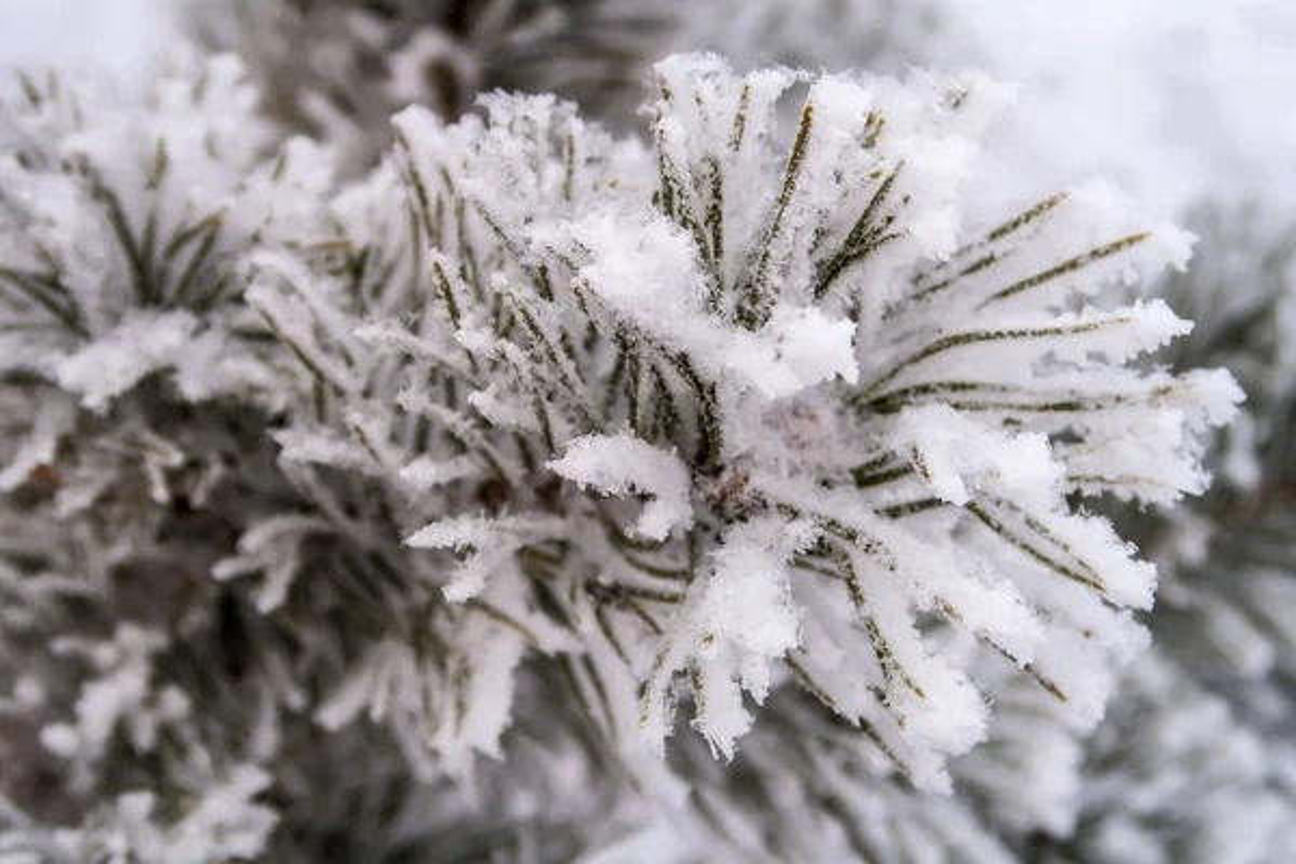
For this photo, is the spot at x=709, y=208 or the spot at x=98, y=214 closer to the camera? the spot at x=709, y=208
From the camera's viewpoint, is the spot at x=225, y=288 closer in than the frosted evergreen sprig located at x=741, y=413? no
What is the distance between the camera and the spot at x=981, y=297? 194 mm
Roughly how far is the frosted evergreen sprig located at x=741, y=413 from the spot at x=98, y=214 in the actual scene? 107 mm
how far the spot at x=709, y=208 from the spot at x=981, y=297 38 mm
